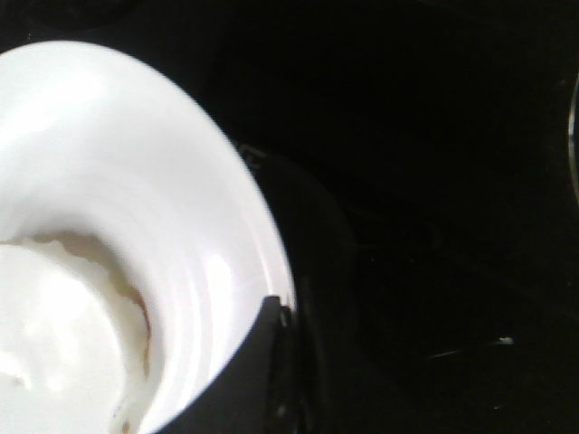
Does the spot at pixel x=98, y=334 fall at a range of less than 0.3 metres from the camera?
yep

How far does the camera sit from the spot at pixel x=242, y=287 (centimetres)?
about 13.6 centimetres

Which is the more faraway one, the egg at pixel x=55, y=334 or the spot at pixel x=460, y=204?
the spot at pixel x=460, y=204

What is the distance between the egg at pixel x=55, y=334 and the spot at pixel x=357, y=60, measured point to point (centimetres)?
about 15.8 centimetres

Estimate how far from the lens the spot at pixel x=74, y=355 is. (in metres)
about 0.144 metres

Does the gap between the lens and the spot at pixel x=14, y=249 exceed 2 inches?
yep

